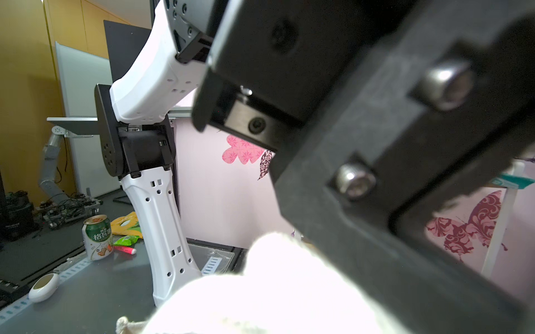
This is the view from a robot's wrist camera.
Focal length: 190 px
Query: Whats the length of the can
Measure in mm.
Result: around 122 millimeters
